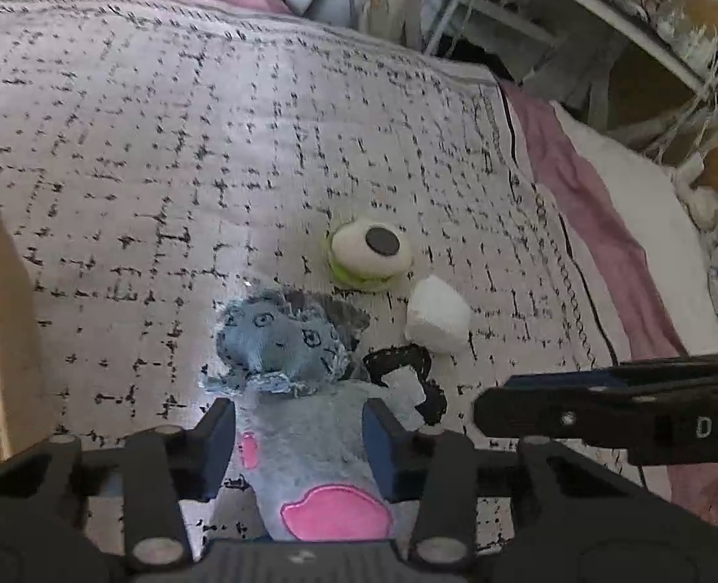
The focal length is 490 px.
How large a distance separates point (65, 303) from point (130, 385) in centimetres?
6.9

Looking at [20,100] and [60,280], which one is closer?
[60,280]

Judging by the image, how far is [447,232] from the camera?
0.405 metres

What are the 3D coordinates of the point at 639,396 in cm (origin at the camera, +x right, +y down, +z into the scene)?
(8.5, 3.1, 12.6)

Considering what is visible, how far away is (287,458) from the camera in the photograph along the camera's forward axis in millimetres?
188

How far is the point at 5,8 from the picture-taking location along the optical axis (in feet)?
1.253

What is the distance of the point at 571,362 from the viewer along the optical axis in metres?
0.391

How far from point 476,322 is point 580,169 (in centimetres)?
35.8

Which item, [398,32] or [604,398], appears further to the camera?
[398,32]

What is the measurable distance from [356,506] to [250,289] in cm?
16.2

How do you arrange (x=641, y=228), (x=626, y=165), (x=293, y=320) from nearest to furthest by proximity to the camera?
1. (x=293, y=320)
2. (x=641, y=228)
3. (x=626, y=165)

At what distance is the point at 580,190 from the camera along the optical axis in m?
0.567

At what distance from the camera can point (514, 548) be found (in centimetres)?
5.8

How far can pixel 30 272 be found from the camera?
251 millimetres

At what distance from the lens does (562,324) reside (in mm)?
409

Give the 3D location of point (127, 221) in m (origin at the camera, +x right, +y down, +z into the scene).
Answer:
(-0.156, -0.048, 0.299)

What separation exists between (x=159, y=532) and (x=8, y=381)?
0.131 metres

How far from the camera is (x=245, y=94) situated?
0.430 m

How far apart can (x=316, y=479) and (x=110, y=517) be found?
4.49 inches

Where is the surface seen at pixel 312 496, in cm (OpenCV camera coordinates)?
(-1.7, 8.3, 18.2)

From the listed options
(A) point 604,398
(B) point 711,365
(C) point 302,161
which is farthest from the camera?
(C) point 302,161

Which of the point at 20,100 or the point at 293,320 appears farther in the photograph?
the point at 20,100

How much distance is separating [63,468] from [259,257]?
248 millimetres
